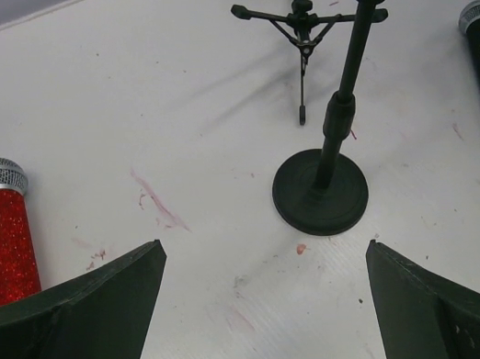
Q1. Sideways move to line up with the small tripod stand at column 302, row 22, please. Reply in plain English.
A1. It comes to 35 mm right.

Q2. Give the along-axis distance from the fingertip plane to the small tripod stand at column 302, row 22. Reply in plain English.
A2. Around 378 mm to go.

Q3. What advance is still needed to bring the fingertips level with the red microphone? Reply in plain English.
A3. About 101 mm along the axis.

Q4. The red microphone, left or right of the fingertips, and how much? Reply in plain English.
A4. 250 mm left.

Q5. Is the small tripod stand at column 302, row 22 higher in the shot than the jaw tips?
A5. Yes.

